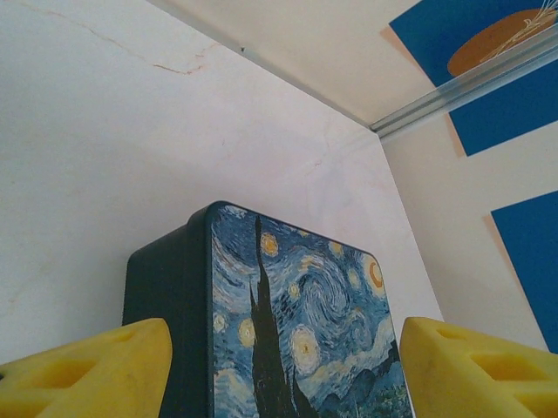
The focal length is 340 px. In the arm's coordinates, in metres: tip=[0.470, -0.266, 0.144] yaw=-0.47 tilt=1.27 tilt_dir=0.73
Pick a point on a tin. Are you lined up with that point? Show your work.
Tin: at (296, 322)
Spot straight below the gripper: (86, 382)
Gap right in the image ≈ 0.062 m
Gap up in the image ≈ 0.027 m
Image right, in the arm's axes = (cos(yaw), sin(yaw)) = (cos(-0.47), sin(-0.47)) = (0.892, -0.453)
Image up, in the arm's axes = (-sin(yaw), cos(yaw)) = (0.453, 0.892)
Move = gap right · image right + gap up · image up = 0.062 · (0.892, -0.453) + 0.027 · (0.453, 0.892) = (0.068, -0.004) m
Target = tip + move = (0.470, -0.266) + (0.068, -0.004) = (0.538, -0.270) m
Length of the move = √(0.068² + (-0.004)²) = 0.068 m
Lined up (within 0.02 m)? 0.068 ≥ 0.02, so no
